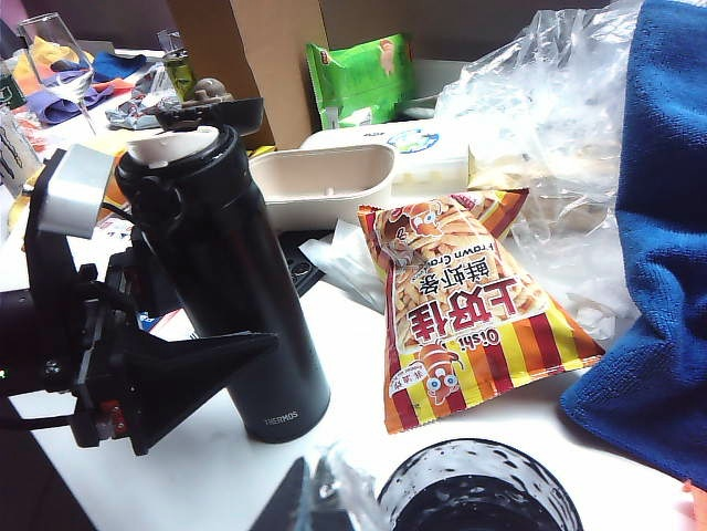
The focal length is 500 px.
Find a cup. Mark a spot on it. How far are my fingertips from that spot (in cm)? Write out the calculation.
Where the fingertips would meet: pixel (312, 459), depth ≈ 9.6 cm
Cup: pixel (460, 483), depth ≈ 22.2 cm
Forward = object depth − fingertip depth = 22.2 − 9.6 = 12.6 cm
Right of the fingertips ≈ 5.3 cm
Down from the fingertips ≈ 6.0 cm
Total distance = √(forward² + right² + down²) = √(12.6² + 5.3² + 6.0²) = 14.9 cm
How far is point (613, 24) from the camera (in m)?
0.362
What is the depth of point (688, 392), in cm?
27.6
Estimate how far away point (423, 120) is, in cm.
67.9
